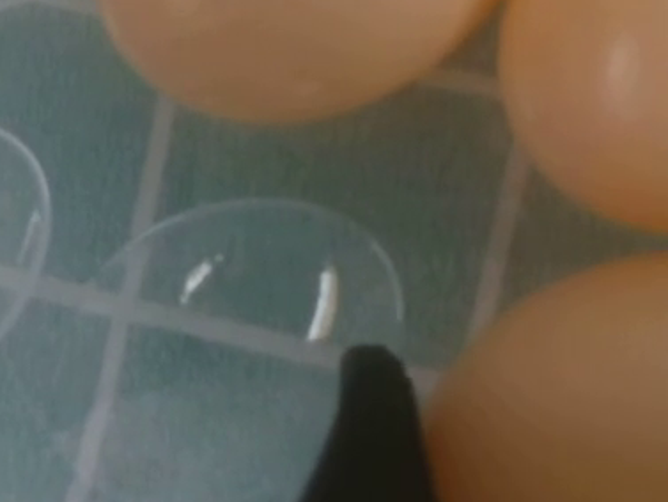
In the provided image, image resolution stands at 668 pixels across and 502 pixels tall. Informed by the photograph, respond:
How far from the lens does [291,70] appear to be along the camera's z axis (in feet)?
0.410

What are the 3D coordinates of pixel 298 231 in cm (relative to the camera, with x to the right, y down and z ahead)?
(-0.5, -0.3, 15.5)

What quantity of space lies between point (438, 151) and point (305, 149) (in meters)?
0.019

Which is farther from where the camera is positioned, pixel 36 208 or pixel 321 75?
pixel 36 208

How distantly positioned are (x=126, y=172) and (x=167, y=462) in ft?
0.142

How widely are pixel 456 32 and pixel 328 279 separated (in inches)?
1.69

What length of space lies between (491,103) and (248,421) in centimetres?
5.7

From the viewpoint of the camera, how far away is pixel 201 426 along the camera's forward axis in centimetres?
15.7

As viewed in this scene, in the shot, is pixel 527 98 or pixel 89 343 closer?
pixel 527 98

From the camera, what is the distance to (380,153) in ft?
0.505

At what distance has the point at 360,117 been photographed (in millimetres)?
155

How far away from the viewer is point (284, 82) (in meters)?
0.126

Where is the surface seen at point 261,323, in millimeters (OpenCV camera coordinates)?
(-11, 11, 156)

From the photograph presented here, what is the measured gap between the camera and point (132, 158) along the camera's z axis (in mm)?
157

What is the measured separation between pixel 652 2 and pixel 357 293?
0.195 ft

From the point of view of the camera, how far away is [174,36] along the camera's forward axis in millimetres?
126

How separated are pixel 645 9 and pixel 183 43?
5.1cm

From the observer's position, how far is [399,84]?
0.424 ft

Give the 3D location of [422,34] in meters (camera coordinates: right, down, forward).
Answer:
(0.010, -0.025, 0.123)

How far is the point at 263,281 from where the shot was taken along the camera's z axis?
0.156 m

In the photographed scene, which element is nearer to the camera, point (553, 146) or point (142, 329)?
point (553, 146)
